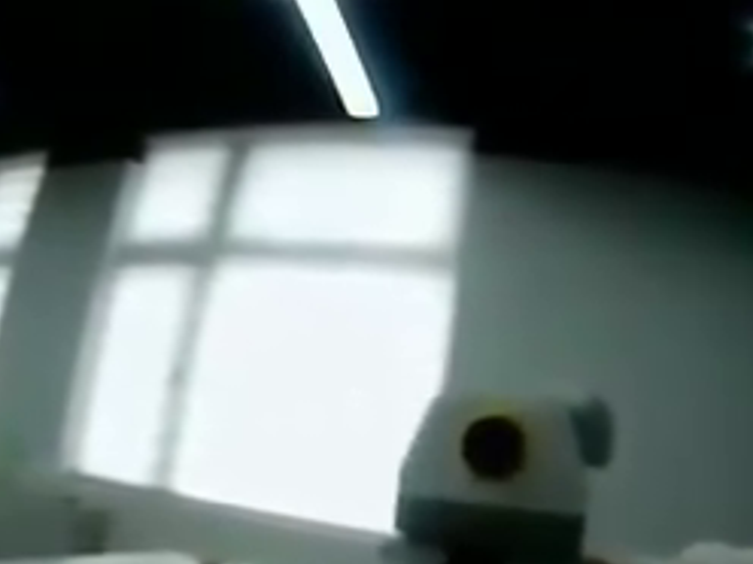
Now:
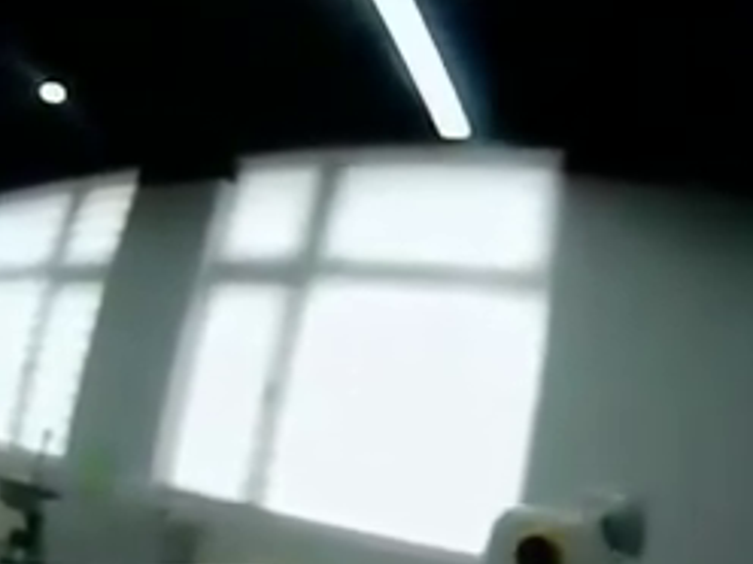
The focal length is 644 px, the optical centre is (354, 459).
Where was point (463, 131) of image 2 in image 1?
[371, 110]
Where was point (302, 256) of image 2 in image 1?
[208, 236]
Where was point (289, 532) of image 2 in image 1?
[198, 515]
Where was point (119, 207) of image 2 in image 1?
[27, 190]
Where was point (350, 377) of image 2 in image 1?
[257, 358]
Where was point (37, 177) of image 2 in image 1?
out of view
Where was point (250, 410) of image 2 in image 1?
[157, 394]
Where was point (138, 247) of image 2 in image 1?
[45, 230]
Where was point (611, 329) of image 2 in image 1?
[519, 306]
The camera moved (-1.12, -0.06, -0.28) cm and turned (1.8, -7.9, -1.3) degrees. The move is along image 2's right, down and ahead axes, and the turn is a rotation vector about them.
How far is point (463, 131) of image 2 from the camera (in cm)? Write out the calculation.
In image 1: (371, 110)
Lens distortion: too large to triangulate
Depth ≈ 224.9 cm
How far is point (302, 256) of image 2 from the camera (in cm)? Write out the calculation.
In image 1: (208, 236)
Lens distortion: too large to triangulate
Depth ≈ 273.9 cm
